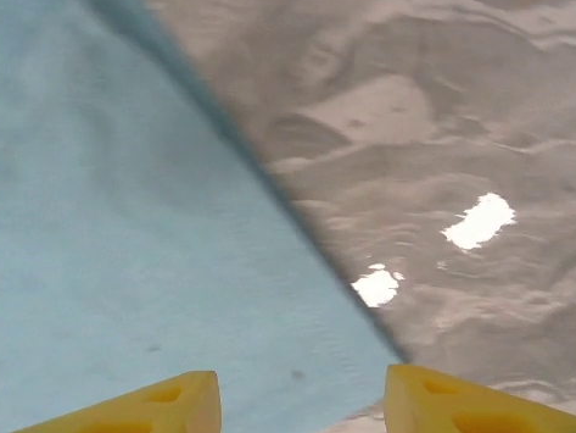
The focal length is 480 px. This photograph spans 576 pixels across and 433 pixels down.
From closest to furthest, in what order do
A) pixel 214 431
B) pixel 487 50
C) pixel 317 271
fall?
pixel 214 431, pixel 487 50, pixel 317 271

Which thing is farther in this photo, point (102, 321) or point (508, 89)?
point (102, 321)

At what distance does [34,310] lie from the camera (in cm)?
15.5

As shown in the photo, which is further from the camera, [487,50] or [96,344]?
[96,344]

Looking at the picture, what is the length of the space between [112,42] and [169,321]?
86 mm

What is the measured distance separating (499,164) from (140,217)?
108 millimetres

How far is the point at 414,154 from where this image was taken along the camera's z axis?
13.7cm

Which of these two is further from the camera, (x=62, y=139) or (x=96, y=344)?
(x=96, y=344)

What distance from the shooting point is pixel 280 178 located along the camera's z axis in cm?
14.0

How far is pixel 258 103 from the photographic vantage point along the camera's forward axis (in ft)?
0.437

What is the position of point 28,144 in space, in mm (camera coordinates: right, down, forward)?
(-75, -21, 138)

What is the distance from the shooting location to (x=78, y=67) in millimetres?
131

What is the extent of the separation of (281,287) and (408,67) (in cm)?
7.5

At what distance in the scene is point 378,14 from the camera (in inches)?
4.94

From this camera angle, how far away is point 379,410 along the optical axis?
16.4 centimetres

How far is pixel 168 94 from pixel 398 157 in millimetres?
68

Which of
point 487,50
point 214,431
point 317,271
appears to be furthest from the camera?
point 317,271

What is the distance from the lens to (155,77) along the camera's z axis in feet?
0.432

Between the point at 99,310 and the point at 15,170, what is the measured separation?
50 mm

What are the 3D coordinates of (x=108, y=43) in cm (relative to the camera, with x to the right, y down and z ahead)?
(-4.9, -4.7, 12.9)

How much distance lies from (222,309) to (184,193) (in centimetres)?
3.9

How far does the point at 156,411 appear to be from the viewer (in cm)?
7.4

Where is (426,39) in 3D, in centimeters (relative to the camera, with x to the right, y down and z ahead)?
(3.8, -4.8, 12.7)
